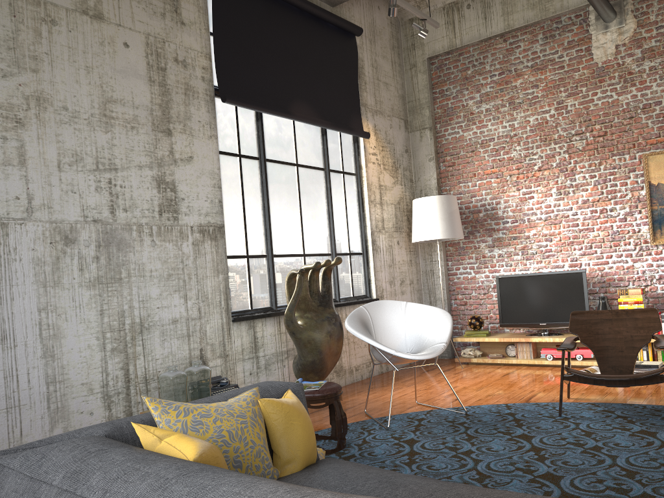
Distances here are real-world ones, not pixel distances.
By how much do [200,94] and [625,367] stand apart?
452 cm

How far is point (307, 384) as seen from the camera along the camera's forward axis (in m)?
4.42

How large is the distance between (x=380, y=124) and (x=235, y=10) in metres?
2.72

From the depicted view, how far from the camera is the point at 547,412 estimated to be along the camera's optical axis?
4.87 metres

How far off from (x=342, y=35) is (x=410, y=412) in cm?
473

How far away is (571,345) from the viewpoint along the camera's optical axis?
493 centimetres

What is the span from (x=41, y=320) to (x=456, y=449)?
10.1ft

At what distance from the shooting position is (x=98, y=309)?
443 cm

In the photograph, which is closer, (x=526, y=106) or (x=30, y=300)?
(x=30, y=300)

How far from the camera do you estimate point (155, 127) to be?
4.98m

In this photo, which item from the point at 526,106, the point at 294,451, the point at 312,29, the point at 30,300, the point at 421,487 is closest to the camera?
the point at 421,487

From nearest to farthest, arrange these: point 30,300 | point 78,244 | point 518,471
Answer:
1. point 518,471
2. point 30,300
3. point 78,244

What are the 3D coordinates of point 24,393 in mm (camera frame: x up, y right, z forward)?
(-870, -2117, 3955)

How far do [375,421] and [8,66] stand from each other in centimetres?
395

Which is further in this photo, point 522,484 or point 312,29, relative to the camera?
point 312,29

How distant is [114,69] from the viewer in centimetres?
470

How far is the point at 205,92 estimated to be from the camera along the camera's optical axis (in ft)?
17.9

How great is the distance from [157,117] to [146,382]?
2.27 m

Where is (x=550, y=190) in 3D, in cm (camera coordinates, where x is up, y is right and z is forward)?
(100, 282, 741)

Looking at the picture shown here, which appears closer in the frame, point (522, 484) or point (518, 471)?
point (522, 484)

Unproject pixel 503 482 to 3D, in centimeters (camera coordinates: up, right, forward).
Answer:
(-126, 101, 337)

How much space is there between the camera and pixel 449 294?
8318 mm

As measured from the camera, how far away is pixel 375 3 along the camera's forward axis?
8031mm
